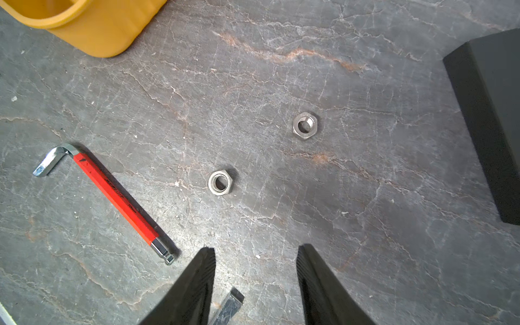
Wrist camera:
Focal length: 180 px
[request] What two moves in the plane at right angles to the fingers would put the TCP in line with the domed silver nut at pixel (306, 121)? Answer in millimeters.
[reply] 50 to the right, 35 up
[request] Determine if the end effector, advanced 65 millimetres along its pointing direction, would still be short of the domed silver nut at pixel (306, 121). Answer yes or no.
[reply] yes
